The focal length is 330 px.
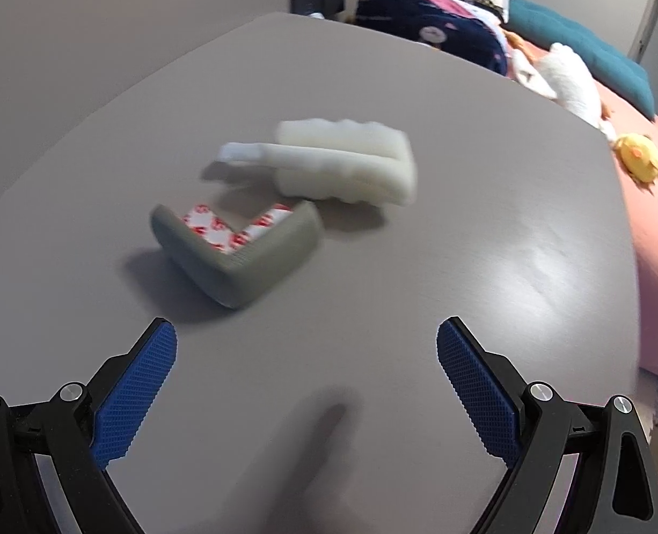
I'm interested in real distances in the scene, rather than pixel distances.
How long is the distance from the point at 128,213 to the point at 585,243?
12.39 inches

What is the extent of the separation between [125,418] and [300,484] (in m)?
0.080

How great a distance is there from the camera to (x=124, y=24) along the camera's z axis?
202 millimetres

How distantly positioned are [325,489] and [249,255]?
10.4cm

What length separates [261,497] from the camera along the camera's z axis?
4.36 inches

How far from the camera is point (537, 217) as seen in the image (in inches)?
7.77

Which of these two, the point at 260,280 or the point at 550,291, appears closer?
the point at 260,280

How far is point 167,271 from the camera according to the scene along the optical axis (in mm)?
159

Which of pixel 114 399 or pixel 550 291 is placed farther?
pixel 550 291

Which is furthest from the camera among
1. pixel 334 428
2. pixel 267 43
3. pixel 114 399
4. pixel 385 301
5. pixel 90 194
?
pixel 267 43

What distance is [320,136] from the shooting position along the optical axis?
172 millimetres

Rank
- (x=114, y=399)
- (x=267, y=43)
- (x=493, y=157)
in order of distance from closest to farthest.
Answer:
(x=114, y=399) → (x=493, y=157) → (x=267, y=43)

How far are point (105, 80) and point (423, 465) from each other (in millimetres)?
377

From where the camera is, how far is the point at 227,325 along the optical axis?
0.148 m

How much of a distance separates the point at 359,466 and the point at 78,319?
15.7 centimetres

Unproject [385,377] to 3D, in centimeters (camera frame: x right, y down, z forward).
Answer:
(2.5, 5.0, 14.1)

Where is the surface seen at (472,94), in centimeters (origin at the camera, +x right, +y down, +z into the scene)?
(14.6, -16.8, 27.5)

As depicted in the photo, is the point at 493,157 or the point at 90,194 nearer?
the point at 90,194

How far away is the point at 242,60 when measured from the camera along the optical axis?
28.2 cm

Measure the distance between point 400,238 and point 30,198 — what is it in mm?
273

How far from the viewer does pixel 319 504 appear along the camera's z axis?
111mm

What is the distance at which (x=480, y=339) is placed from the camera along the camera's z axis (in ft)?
0.500

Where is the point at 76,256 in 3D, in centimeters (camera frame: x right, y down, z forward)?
(-15.2, -0.3, 15.8)
